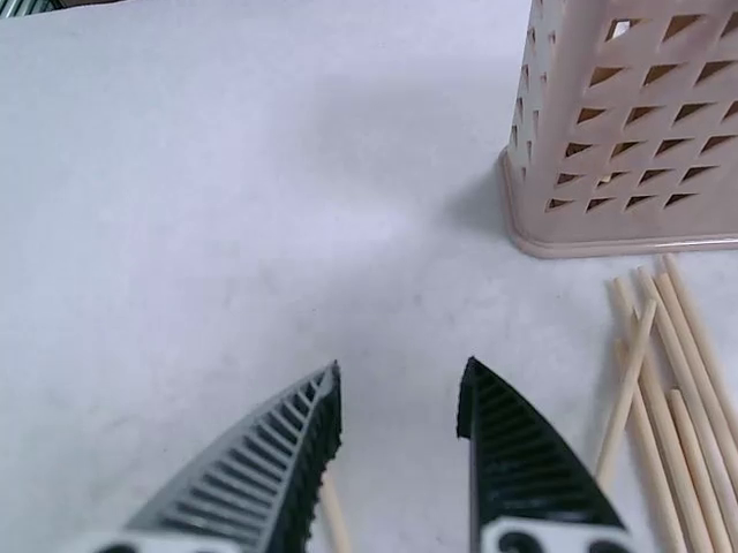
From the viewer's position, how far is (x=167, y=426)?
9.39 inches

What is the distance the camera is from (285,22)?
1.292 ft

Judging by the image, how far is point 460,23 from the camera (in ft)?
1.24

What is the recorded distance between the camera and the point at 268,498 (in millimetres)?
85

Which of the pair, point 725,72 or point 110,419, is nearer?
point 725,72

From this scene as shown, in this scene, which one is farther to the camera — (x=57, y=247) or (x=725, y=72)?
(x=57, y=247)

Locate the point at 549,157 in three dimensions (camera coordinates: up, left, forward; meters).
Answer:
(0.051, -0.076, 0.221)

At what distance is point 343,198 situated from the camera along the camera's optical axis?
0.30 metres

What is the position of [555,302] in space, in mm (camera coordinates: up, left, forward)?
(-12, -91, 255)

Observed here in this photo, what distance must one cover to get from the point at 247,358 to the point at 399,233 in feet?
0.34

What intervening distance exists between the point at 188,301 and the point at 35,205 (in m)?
0.13

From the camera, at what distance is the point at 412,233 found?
11.18 inches

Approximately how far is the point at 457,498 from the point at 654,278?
14.6 centimetres

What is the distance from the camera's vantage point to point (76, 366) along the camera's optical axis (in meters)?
0.26

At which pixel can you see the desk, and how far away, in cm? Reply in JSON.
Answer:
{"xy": [231, 173], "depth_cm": 31.9}

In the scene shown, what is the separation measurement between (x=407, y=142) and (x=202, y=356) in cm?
17.3

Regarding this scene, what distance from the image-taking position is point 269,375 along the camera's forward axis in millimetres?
248

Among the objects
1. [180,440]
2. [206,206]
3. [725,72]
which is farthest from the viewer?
[206,206]
